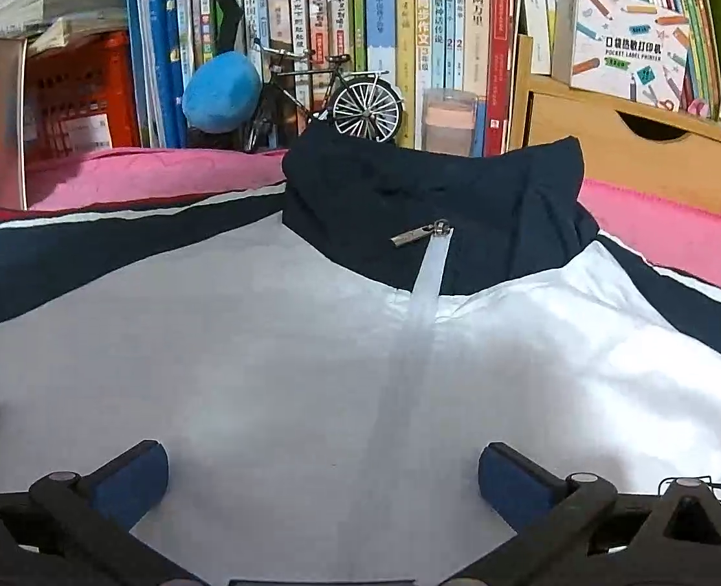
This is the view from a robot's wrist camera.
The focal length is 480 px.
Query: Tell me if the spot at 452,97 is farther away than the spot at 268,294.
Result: yes
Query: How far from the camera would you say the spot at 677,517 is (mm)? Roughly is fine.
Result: about 71 mm
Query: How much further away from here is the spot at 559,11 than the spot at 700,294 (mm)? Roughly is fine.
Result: about 133 mm
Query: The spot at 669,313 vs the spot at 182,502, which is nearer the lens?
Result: the spot at 182,502
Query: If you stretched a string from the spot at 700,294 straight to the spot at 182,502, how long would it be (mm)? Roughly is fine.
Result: about 264 mm
